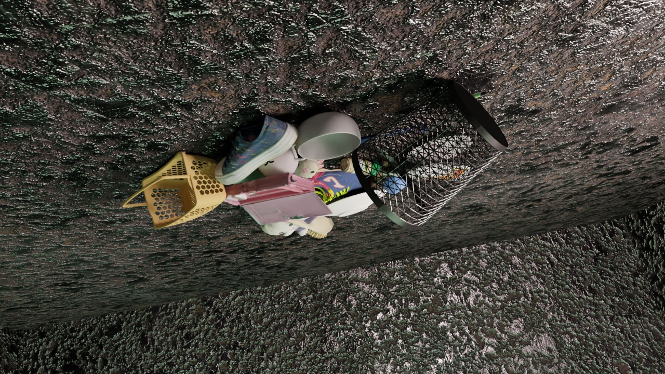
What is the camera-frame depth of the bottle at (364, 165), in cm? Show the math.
Edge pixels: (339, 163), (380, 170)
Real span across the line of sight: about 10.7 cm
Span in pixels = sqrt((380 - 339)^2 + (170 - 163)^2) = 42 px
Focal length: about 480 px
Depth = focal length * real span / span in pixels = 480 * 10.7 / 42 = 122.3 cm
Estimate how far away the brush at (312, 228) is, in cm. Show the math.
Edge pixels: (291, 223), (331, 219)
Real span across the line of sight: about 12.1 cm
Span in pixels = sqrt((331 - 291)^2 + (223 - 219)^2) = 40 px
Depth = focal length * real span / span in pixels = 480 * 12.1 / 40 = 145.2 cm
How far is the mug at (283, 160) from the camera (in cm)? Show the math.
Edge pixels: (263, 174), (297, 152)
Real span across the line of sight: about 8.8 cm
Span in pixels = sqrt((297 - 263)^2 + (174 - 152)^2) = 40 px
Depth = focal length * real span / span in pixels = 480 * 8.8 / 40 = 105.6 cm
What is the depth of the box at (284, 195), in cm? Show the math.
Edge pixels: (224, 201), (314, 186)
Real span across the line of sight: about 20.9 cm
Span in pixels = sqrt((314 - 224)^2 + (201 - 186)^2) = 91 px
Depth = focal length * real span / span in pixels = 480 * 20.9 / 91 = 110.2 cm
